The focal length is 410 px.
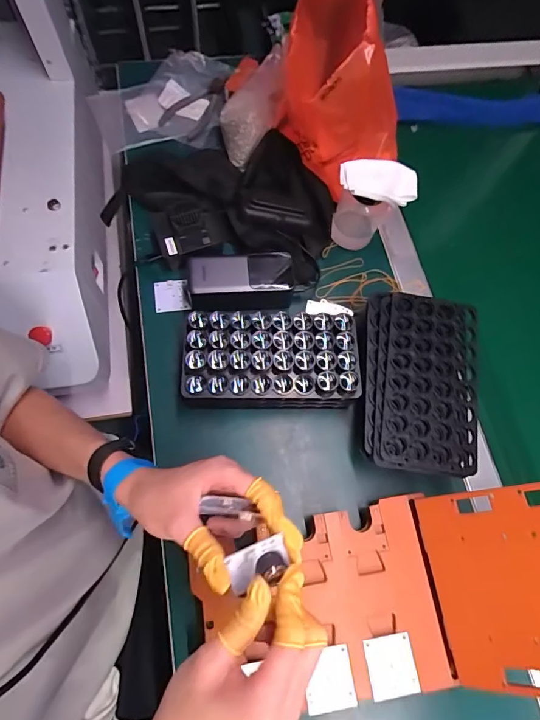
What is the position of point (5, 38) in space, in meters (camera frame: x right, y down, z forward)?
(-0.432, -0.525, 0.665)

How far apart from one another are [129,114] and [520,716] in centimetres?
87.3

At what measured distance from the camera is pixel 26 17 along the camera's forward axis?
1.906 feet

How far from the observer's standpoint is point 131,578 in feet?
1.744

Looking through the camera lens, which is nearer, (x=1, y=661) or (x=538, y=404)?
(x=1, y=661)

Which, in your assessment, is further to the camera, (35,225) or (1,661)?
(35,225)

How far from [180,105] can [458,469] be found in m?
0.633

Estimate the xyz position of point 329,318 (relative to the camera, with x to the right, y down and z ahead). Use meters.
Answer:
(0.068, -0.047, 0.465)

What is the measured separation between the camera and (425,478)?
18.09 inches

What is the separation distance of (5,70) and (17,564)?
2.619 feet

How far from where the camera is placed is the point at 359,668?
14.86 inches

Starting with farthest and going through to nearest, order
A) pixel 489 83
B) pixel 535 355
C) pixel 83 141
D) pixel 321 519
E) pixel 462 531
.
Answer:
pixel 535 355 → pixel 489 83 → pixel 83 141 → pixel 321 519 → pixel 462 531

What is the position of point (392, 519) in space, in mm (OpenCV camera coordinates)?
(128, 167, 426)

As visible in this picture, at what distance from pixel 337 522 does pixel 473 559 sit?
128 millimetres

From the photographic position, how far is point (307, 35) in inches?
20.95

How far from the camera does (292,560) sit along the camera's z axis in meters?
0.304

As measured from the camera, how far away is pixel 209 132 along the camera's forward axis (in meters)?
0.614

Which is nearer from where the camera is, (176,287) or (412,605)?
(412,605)

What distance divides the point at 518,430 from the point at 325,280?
67.7 cm

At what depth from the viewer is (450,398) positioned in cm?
44.1

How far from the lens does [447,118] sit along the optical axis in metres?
0.697

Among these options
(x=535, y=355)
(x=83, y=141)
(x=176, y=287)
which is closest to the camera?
(x=176, y=287)

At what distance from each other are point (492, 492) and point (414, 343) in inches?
6.71
